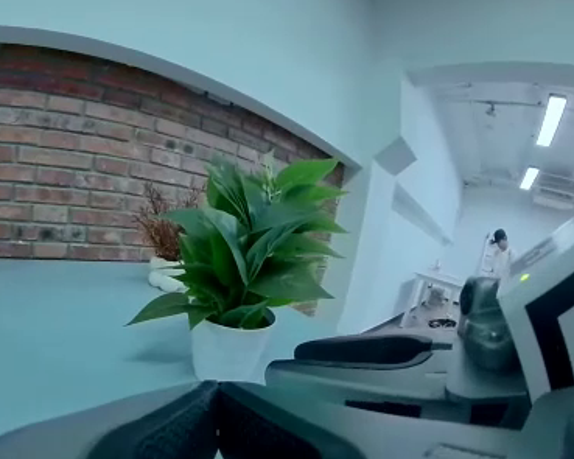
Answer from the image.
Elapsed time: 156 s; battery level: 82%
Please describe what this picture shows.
The picture shows a leafy green plant in a white container on a pale surface before a brick wall, with dark gripper parts in the foreground and a brightly lit white room to the right.
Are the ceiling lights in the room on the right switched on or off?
The ceiling lights are switched on.
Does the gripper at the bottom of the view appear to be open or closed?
The two dark parts at the bottom meet in the middle, so the gripper appears to be closed.
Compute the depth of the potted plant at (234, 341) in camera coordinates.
From where the picture was taken, the potted plant at (234, 341) is about 0.221 m away.
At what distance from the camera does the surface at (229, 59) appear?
The range from the camera to the surface at (229, 59) is 0.725 m.
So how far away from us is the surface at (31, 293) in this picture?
The camera's distance to the surface at (31, 293) comes out to 0.261 m.
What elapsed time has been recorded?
156 s
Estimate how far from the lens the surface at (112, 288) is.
The distance between the lens and the surface at (112, 288) is 0.408 m.
